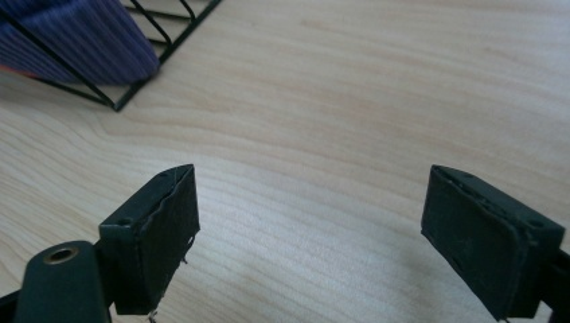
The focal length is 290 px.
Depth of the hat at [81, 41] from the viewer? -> 6.6 in
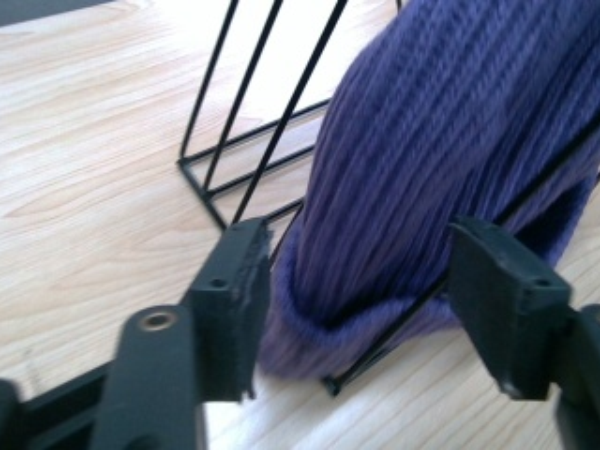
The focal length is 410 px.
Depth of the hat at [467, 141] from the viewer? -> 4.5 in
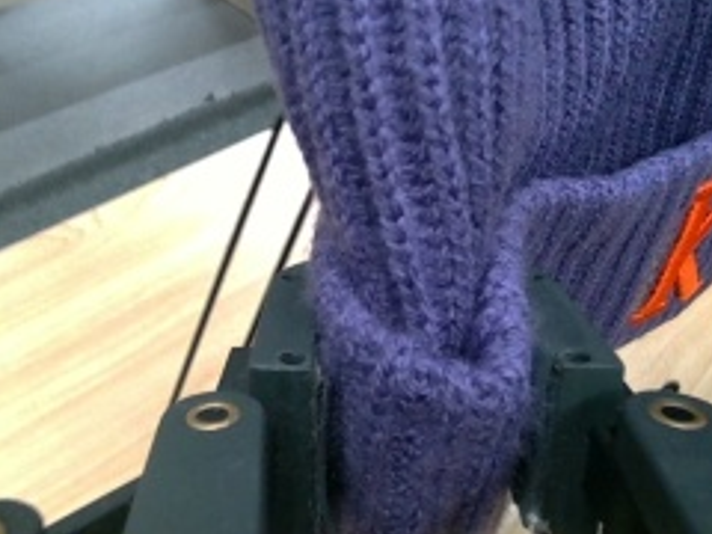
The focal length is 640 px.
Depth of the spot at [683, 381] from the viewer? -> 14.5 in
